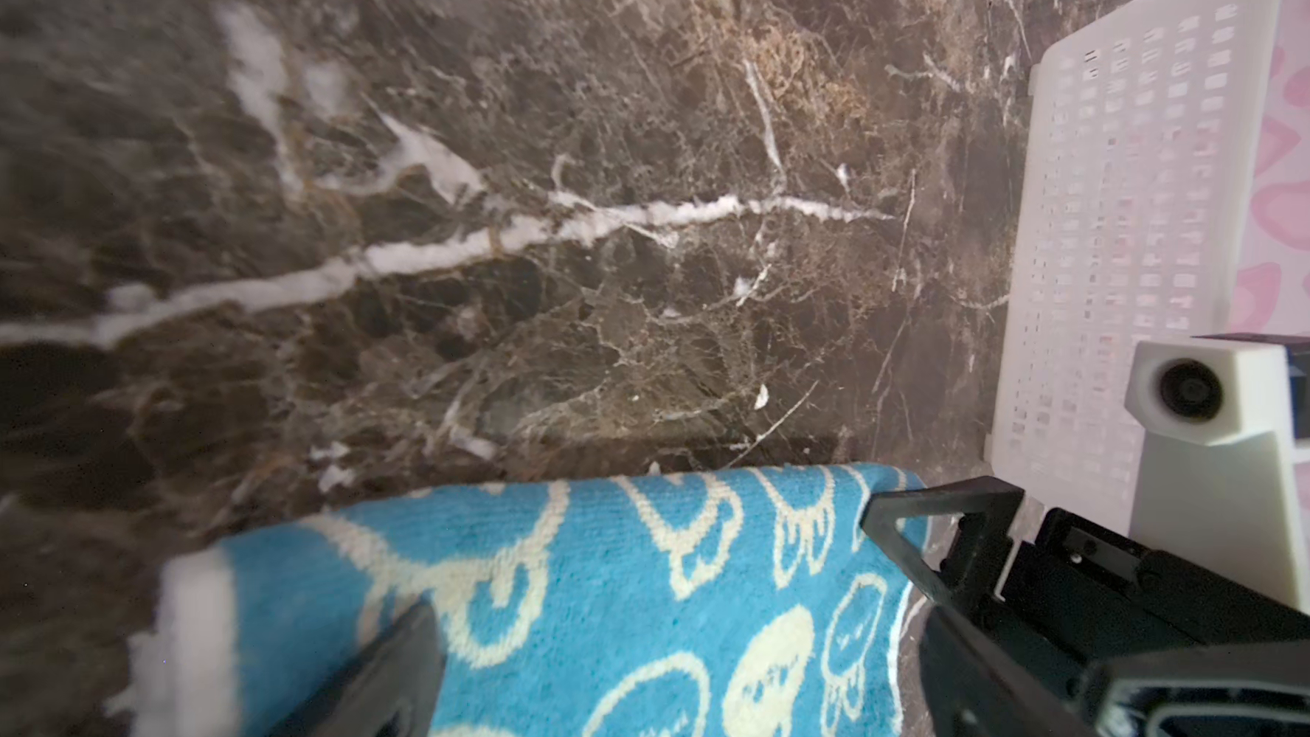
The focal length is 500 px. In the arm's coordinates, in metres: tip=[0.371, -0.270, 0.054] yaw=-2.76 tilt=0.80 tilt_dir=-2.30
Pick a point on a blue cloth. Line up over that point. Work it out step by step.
Blue cloth: at (672, 620)
Spot straight below the gripper: (588, 575)
Gap right in the picture ~ 0.027 m
Gap up in the picture ~ -0.024 m
Picture right, in the arm's axes = (cos(yaw), sin(yaw)) = (cos(-2.76), sin(-2.76)) = (-0.928, -0.372)
Picture up, in the arm's axes = (-sin(yaw), cos(yaw)) = (0.372, -0.928)
Move = gap right * picture right + gap up * picture up = 0.027 * (-0.928, -0.372) + (-0.024) * (0.372, -0.928) = (-0.034, 0.012) m
Target = tip + move = (0.371, -0.270) + (-0.034, 0.012) = (0.337, -0.258) m
Length of the move = sqrt((-0.034)**2 + 0.012**2) = 0.036 m
Already lined up (within 0.02 m)? 0.036 >= 0.02, so no
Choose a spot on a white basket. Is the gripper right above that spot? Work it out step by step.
White basket: at (1148, 88)
Spot straight below the gripper: (588, 575)
Gap right in the picture ~ 0.339 m
Gap up in the picture ~ 0.159 m
Picture right, in the arm's axes = (cos(yaw), sin(yaw)) = (cos(-2.76), sin(-2.76)) = (-0.928, -0.372)
Picture up, in the arm's axes = (-sin(yaw), cos(yaw)) = (0.372, -0.928)
Move = gap right * picture right + gap up * picture up = 0.339 * (-0.928, -0.372) + 0.159 * (0.372, -0.928) = (-0.255, -0.274) m
Target = tip + move = (0.371, -0.270) + (-0.255, -0.274) = (0.116, -0.544) m
Length of the move = sqrt((-0.255)**2 + (-0.274)**2) = 0.374 m
Lined up (within 0.02 m)? 0.374 >= 0.02, so no
